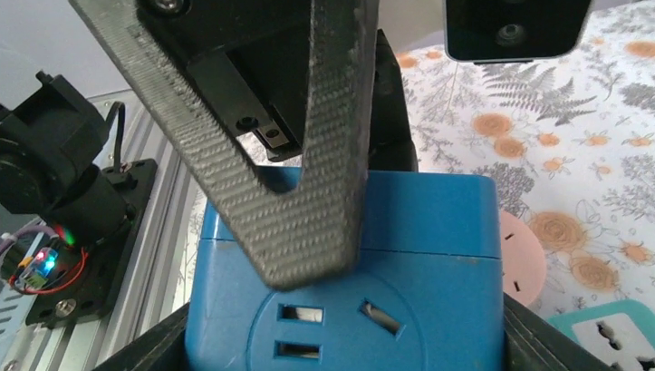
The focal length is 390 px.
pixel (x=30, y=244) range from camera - 0.392 m
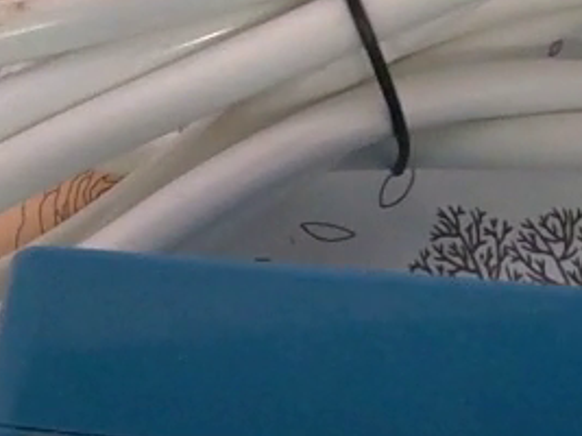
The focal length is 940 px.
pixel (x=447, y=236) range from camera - 0.135 m
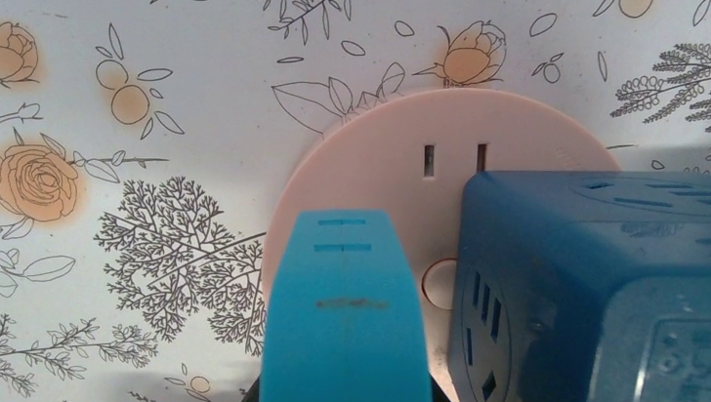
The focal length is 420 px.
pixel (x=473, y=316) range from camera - 0.115 m
